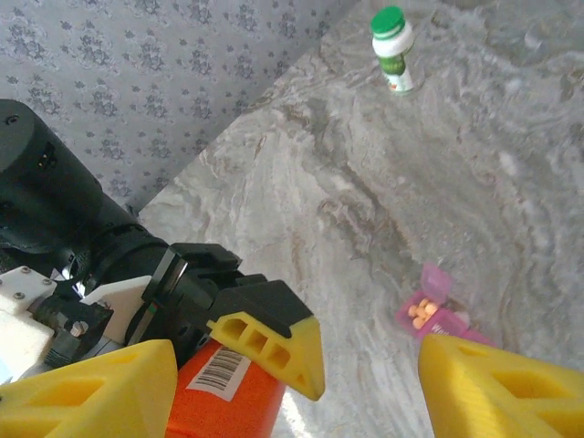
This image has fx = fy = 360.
### distance camera the pill box at pixel column 431, row 313
A) 13 in
B) 29 in
A) 13 in

### distance camera point column 500, row 67
A) 81 in
B) 17 in
C) 38 in
D) 175 in
B) 17 in

### distance camera point column 516, row 345
A) 12 in
B) 8 in
A) 12 in

### distance camera point column 230, row 83
A) 60 in
B) 28 in
B) 28 in

### distance camera point column 542, row 156
A) 7 in
B) 15 in
B) 15 in

### distance camera point column 415, row 201
A) 16 in
B) 36 in
C) 8 in
D) 3 in
A) 16 in

### checking depth order, point column 473, row 105 or point column 29, row 269 nearer the camera?
A) point column 473, row 105
B) point column 29, row 269
B) point column 29, row 269

### What's the straight distance from point column 473, row 105 over to the pill box at pixel column 431, row 313?
A) 6 in
B) 11 in
C) 36 in
D) 20 in
B) 11 in

